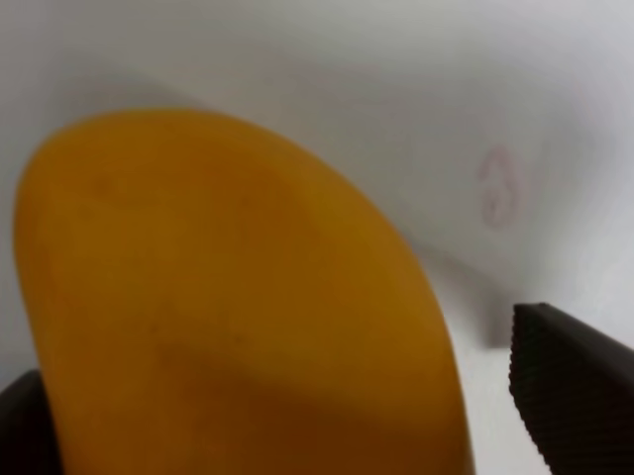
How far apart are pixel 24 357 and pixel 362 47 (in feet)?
0.324

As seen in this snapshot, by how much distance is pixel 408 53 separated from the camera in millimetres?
118

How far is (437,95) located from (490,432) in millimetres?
78

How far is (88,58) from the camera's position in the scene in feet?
0.381

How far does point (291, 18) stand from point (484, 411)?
96mm

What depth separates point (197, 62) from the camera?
0.383ft

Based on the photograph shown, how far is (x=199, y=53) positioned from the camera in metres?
0.116

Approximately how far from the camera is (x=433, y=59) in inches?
4.65

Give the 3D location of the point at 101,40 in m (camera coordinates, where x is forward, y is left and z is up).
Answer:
(0.115, 0.041, 0.038)

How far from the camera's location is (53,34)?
0.377 ft

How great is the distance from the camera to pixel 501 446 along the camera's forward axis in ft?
0.463

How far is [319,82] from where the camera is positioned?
0.119 metres

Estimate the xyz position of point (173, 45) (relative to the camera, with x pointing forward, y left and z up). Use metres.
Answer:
(0.116, 0.027, 0.038)

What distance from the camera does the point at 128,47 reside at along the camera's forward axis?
116 mm

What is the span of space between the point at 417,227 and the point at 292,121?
3.4 cm

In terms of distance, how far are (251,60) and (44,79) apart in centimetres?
4.0

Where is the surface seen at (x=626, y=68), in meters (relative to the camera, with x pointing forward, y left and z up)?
(0.120, -0.062, 0.034)

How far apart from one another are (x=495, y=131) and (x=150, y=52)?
0.070 m
